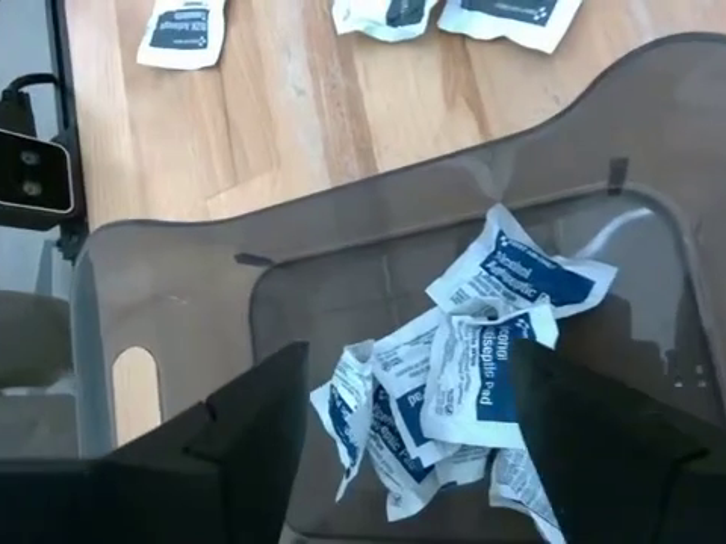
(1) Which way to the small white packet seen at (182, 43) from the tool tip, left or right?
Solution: left
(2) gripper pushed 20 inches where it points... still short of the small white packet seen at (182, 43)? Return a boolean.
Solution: false
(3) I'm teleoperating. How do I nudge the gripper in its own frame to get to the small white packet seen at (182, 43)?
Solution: 4.1 inches to the left, 3.2 inches up, 7.3 inches forward
